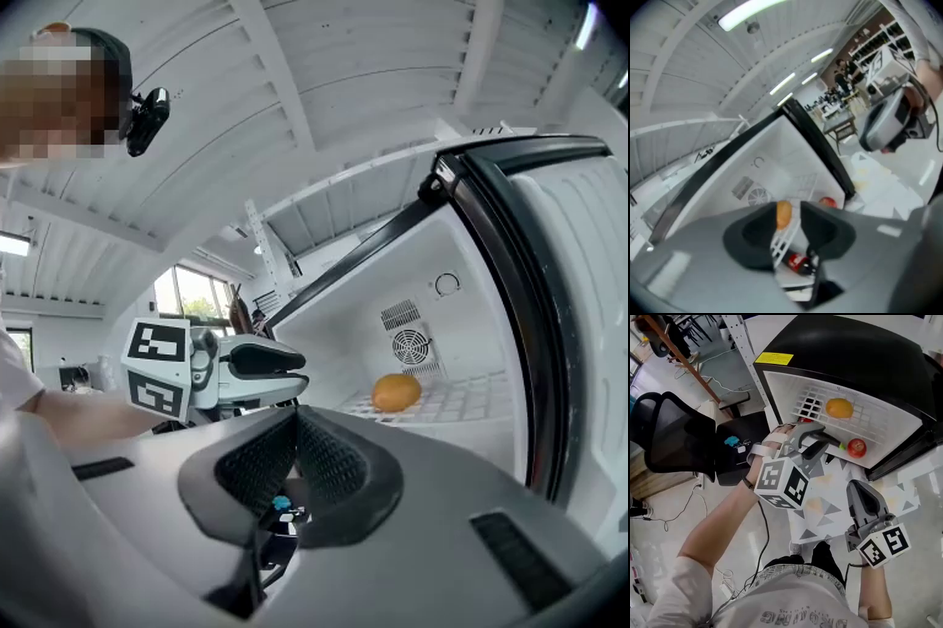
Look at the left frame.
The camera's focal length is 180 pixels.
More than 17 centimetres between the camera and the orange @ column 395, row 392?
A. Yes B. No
A
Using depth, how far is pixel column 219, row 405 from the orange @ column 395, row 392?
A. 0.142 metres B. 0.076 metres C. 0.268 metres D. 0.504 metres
C
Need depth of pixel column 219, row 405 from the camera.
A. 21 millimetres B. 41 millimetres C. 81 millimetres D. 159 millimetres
D
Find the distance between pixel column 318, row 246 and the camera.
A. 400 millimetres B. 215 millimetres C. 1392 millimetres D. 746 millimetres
C
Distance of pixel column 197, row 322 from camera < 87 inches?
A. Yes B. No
B
